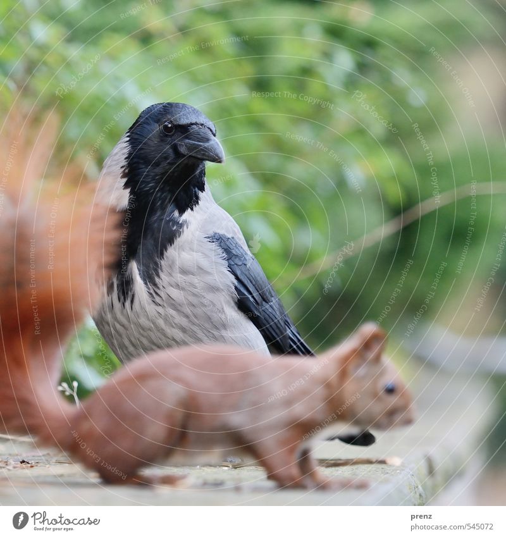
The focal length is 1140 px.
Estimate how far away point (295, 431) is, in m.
0.718
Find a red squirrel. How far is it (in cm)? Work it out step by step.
Position in the image: (230, 401)
Endpoints: (40, 432), (405, 386)
Span in pixels = √((405 − 40)² + (432 − 386)²) = 368 px
Real span ≈ 23.4 cm
Depth = focal length × real span / span in pixels = 1140 × 23.4 / 368 = 72.5 cm
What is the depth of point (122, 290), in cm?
81.9
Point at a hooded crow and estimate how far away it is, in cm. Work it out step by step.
Position in the image: (185, 249)
Endpoints: (136, 120), (346, 441)
Span in pixels = √((346 − 136)² + (441 − 120)²) = 384 px
Real span ≈ 27.8 cm
Depth = focal length × real span / span in pixels = 1140 × 27.8 / 384 = 82.5 cm
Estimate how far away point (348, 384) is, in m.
0.712
